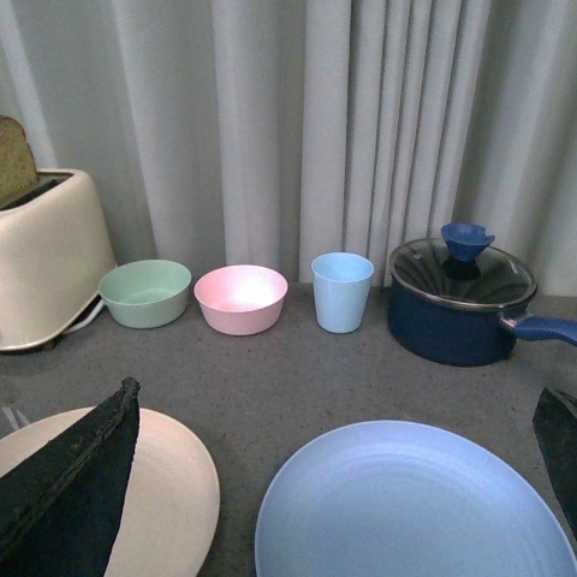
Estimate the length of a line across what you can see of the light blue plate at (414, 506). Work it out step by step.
True size ≈ 21.5 cm
Opposite edges: (263, 498), (541, 498)
Size in pixels = 541 − 263 = 278 px
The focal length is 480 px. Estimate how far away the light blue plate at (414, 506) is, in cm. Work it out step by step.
Distance = focal length × true size ÷ size in pixels = 480 × 21.5 ÷ 278 = 37.1 cm
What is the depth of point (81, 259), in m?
0.596
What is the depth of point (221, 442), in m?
0.445
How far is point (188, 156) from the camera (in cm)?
64.3
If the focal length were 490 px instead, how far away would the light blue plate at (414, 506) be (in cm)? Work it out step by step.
Distance = focal length × true size ÷ size in pixels = 490 × 21.5 ÷ 278 = 37.9 cm
